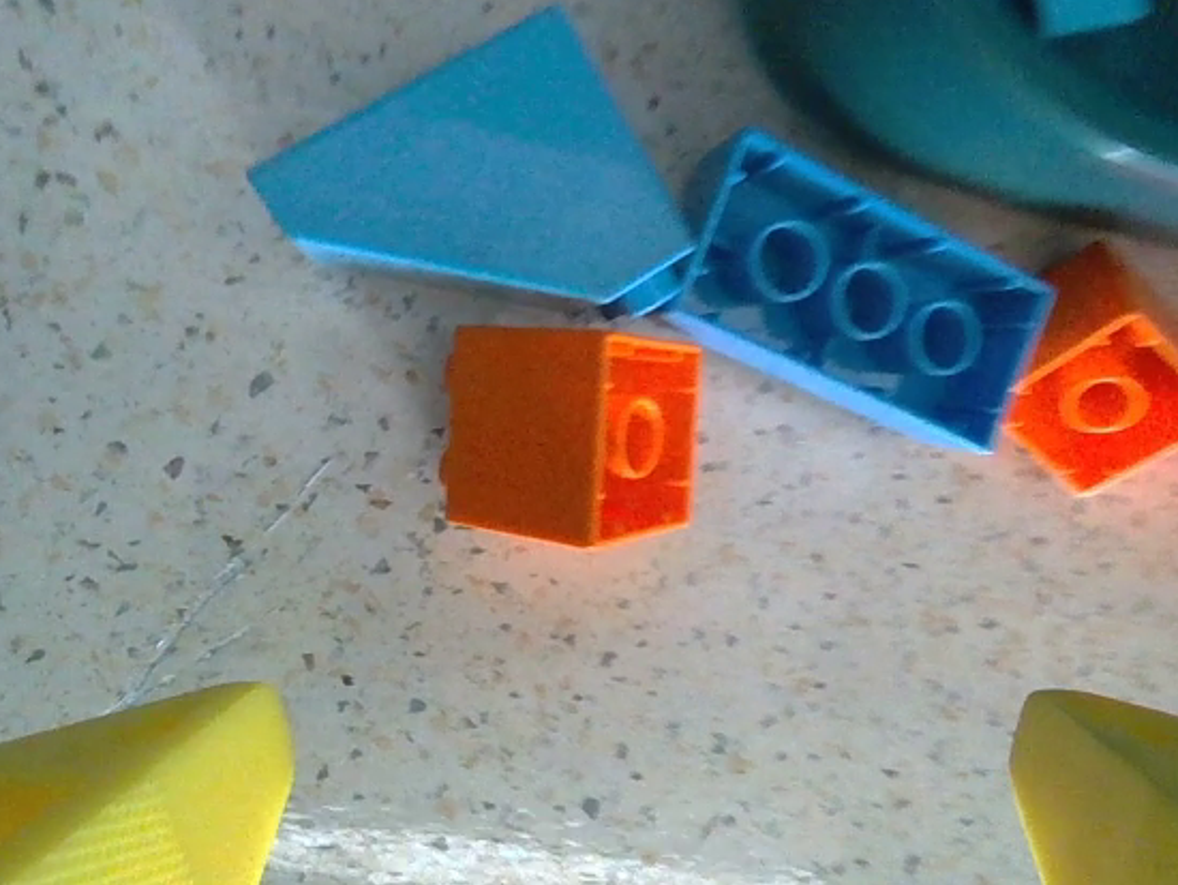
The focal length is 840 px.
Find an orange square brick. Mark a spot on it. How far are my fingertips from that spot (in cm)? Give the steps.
Where the fingertips would meet: pixel (649, 731), depth ≈ 9.3 cm
Orange square brick: pixel (568, 421), depth ≈ 12.2 cm
Forward = object depth - fingertip depth = 12.2 - 9.3 = 2.9 cm
Right of the fingertips ≈ -1.1 cm
Down from the fingertips ≈ -3.5 cm
Distance = √(forward² + right² + down²) = √(2.9² + (-1.1)² + (-3.5)²) = 4.7 cm
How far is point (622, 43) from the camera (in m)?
0.146
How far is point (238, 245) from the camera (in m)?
0.133
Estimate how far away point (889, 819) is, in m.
0.174
